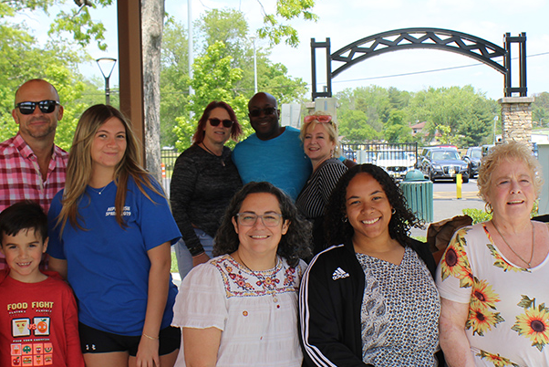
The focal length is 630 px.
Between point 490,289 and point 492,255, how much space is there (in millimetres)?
136

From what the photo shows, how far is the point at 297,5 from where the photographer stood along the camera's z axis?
543 inches

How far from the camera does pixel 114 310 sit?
248 centimetres

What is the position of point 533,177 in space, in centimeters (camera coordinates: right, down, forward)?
(104, -2, 249)

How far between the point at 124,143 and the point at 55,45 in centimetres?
3639

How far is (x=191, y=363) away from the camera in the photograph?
7.58ft

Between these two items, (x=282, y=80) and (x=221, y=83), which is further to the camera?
(x=282, y=80)

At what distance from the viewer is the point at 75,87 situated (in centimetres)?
2233

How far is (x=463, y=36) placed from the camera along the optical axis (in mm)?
18808

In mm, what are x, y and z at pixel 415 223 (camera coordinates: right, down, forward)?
(609, 172, 2685)

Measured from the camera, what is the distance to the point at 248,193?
8.24 feet

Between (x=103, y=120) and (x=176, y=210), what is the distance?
1.27 m

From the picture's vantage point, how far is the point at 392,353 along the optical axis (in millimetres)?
2368

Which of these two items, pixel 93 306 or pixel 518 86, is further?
pixel 518 86

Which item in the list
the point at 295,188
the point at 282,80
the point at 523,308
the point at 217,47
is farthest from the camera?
the point at 282,80

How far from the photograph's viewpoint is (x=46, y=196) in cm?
281

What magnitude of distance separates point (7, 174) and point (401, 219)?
67.6 inches

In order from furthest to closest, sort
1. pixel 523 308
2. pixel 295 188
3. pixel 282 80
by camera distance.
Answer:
1. pixel 282 80
2. pixel 295 188
3. pixel 523 308

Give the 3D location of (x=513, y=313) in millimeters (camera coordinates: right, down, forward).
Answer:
(889, 483, 2291)

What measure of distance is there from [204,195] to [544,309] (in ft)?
6.89

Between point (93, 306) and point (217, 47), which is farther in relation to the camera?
point (217, 47)

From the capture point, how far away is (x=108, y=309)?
2.48 metres

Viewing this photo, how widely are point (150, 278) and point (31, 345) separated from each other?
0.53 metres
